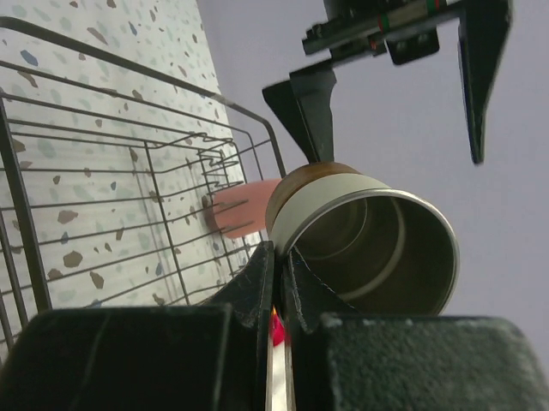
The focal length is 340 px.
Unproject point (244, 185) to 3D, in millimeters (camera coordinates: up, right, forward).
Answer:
(37, -54, 487)

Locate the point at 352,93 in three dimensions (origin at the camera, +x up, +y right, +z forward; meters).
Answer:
(0.210, 0.129, 0.603)

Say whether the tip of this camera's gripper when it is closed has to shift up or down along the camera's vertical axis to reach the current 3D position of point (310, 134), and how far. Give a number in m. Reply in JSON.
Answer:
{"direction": "up", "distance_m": 0.068}

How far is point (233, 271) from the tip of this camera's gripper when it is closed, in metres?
0.411

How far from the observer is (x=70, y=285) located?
11.76 inches

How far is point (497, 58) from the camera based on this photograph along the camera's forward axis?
0.546ft

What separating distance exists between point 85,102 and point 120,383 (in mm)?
415

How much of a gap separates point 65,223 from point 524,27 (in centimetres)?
66.2

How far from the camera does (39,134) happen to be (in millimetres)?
309

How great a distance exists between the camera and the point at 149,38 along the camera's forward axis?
504 mm

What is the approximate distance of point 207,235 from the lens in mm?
505

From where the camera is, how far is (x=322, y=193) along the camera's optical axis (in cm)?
13.1

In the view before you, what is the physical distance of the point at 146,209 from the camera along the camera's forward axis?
406 mm

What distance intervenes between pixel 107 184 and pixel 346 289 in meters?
0.302

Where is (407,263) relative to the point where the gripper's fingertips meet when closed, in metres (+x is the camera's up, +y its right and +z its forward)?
(-0.007, 0.061, 0.010)

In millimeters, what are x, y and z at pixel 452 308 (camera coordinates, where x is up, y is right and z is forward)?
(-166, 290, 567)

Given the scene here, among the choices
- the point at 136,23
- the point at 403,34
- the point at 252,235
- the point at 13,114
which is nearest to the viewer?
the point at 403,34

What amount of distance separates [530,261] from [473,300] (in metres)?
0.104

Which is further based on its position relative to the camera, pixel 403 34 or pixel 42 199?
pixel 42 199

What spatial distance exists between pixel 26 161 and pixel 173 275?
19.9 centimetres

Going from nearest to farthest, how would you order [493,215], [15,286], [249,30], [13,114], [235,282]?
[235,282] < [15,286] < [13,114] < [493,215] < [249,30]

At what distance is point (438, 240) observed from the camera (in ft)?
0.460

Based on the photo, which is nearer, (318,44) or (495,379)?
(495,379)

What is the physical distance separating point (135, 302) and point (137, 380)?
1.201ft

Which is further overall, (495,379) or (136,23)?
(136,23)

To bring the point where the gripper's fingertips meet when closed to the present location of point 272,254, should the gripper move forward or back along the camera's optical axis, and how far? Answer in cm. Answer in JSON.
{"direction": "back", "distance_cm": 2.1}

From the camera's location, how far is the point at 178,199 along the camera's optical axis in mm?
468
